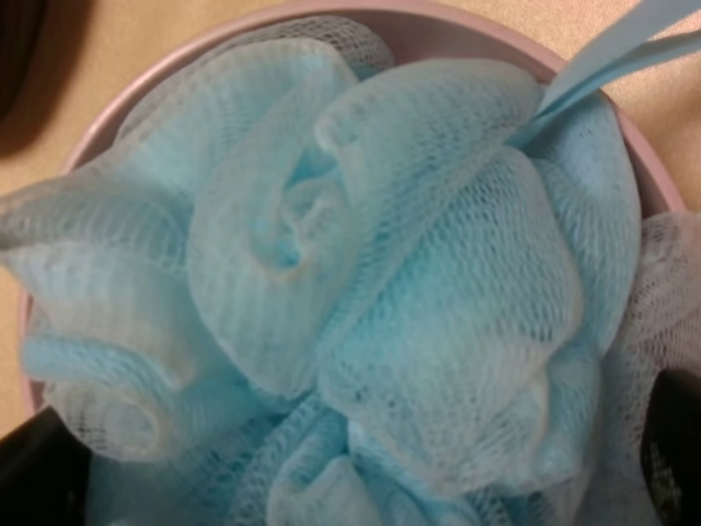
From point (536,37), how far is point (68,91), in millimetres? about 156 millimetres
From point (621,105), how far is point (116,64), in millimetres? about 165 millimetres
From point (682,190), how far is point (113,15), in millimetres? about 192 millimetres
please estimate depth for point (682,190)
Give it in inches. about 8.1 inches
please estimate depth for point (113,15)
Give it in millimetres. about 227 millimetres
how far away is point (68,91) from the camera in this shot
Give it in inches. about 9.1 inches
